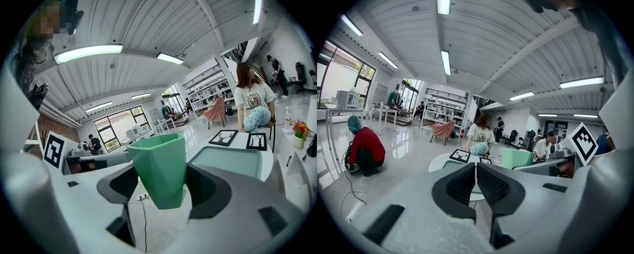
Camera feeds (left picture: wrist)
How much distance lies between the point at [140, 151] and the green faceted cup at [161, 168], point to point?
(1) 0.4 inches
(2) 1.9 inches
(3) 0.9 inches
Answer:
3
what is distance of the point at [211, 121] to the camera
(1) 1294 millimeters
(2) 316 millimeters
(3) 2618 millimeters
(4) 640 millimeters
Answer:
3
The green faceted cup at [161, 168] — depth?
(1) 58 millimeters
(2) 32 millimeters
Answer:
1
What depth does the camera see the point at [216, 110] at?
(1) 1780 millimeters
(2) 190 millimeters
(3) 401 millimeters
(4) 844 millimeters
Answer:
1
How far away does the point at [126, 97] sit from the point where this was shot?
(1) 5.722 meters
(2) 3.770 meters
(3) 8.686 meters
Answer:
2
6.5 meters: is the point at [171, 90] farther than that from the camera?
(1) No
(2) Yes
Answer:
1
